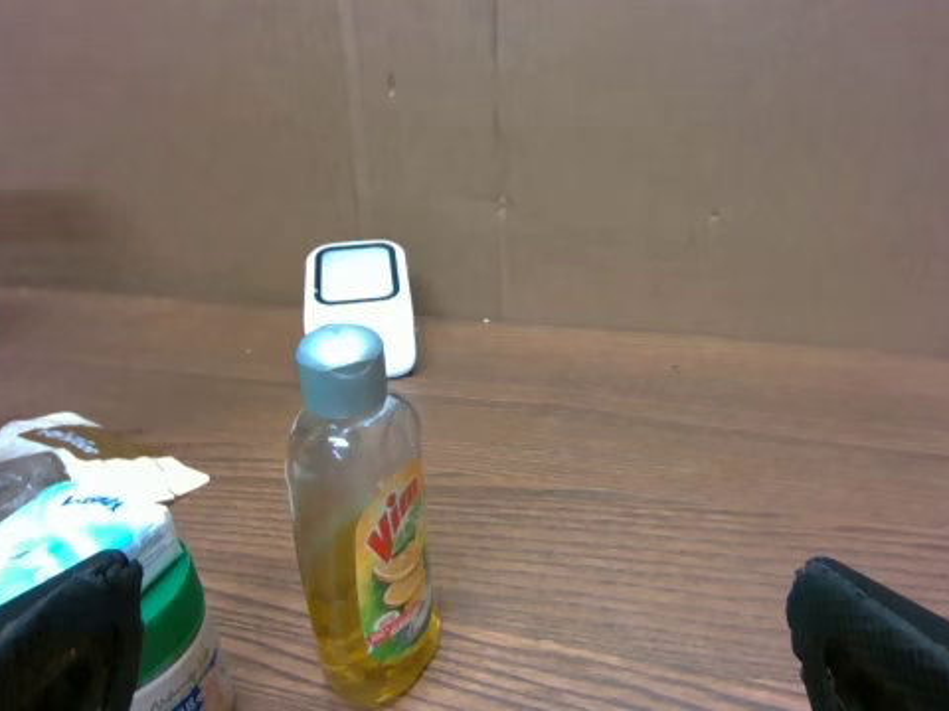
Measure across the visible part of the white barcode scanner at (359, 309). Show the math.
Real size ~ 8.9 cm
Edges: (305, 309), (412, 309)
Size in the image = 412 - 305 = 107 px
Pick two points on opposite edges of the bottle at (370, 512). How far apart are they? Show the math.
Real size ~ 5.0 cm
Edges: (293, 521), (423, 507)
Size in the image = sqrt((423 - 293)**2 + (521 - 507)**2) = 131 px
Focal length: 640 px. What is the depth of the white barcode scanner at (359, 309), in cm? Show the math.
Depth = focal length * real size / size in the image = 640 * 8.9 / 107 = 53.2 cm
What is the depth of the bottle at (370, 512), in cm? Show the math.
Depth = focal length * real size / size in the image = 640 * 5.0 / 131 = 24.4 cm
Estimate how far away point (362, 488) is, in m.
0.236
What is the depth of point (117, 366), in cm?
58.7
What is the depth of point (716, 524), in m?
0.373
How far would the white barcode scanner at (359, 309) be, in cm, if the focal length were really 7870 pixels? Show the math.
Depth = focal length * real size / size in the image = 7870 * 8.9 / 107 = 654.6 cm
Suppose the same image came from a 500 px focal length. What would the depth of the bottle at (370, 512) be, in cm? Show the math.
Depth = focal length * real size / size in the image = 500 * 5.0 / 131 = 19.1 cm
